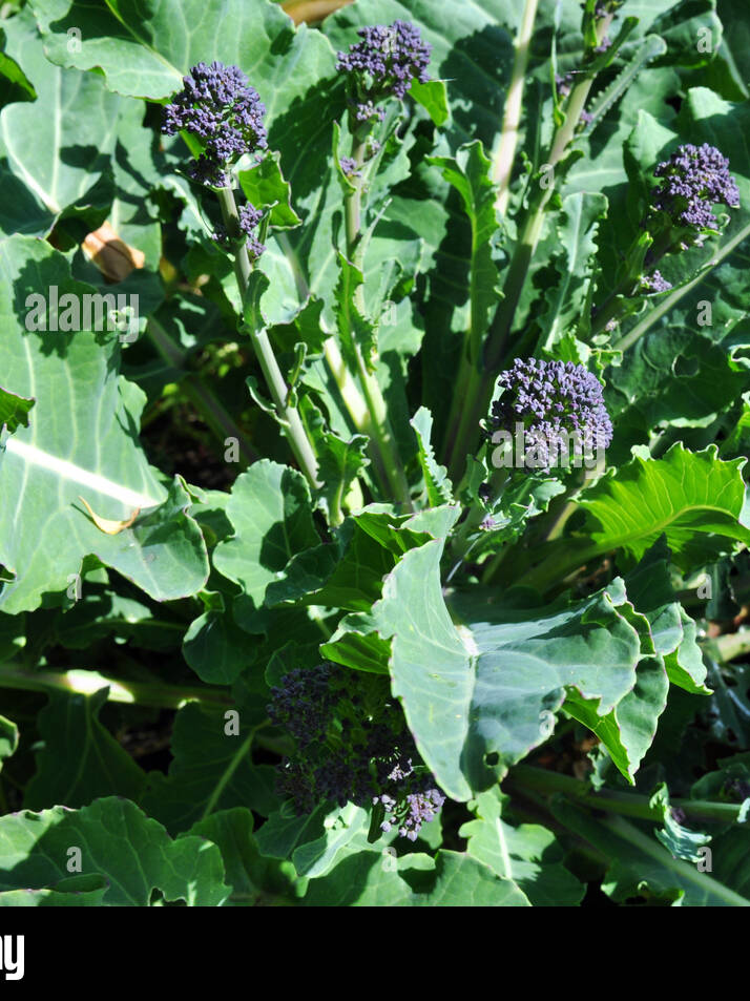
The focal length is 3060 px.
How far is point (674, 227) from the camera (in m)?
1.219
